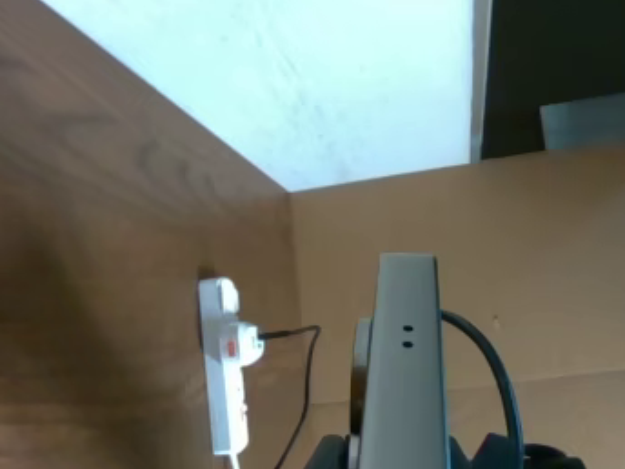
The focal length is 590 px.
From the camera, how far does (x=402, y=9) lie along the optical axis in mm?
569

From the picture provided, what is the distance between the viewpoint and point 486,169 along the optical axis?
3.527ft

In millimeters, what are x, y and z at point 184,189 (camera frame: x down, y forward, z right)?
(-52, 731, -148)

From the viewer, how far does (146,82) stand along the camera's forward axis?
2.231 feet

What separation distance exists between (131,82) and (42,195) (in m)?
0.21

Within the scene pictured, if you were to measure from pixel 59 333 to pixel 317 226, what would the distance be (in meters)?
0.72

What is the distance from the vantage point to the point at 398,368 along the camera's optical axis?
9.0cm

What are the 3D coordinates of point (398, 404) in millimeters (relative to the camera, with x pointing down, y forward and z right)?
(24, 83, 13)

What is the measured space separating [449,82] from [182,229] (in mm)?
371

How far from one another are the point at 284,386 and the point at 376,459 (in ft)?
3.08

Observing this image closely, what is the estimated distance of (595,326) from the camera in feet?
3.17

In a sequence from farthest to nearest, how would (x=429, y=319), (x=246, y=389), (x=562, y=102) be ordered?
(x=562, y=102), (x=246, y=389), (x=429, y=319)

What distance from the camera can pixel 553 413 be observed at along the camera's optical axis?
0.96 metres

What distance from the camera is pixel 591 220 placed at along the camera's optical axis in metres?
1.00

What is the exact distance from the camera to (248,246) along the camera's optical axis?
91.2 centimetres

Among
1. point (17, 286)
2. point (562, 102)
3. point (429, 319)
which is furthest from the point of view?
point (562, 102)

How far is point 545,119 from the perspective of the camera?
1.06 meters

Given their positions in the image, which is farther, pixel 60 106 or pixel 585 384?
pixel 585 384

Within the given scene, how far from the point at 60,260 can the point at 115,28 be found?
0.22 meters

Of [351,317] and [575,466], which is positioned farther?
[351,317]

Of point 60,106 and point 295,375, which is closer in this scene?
point 60,106

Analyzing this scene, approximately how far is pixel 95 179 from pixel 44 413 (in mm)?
209

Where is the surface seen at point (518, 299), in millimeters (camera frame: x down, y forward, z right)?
(115, 1014, 370)
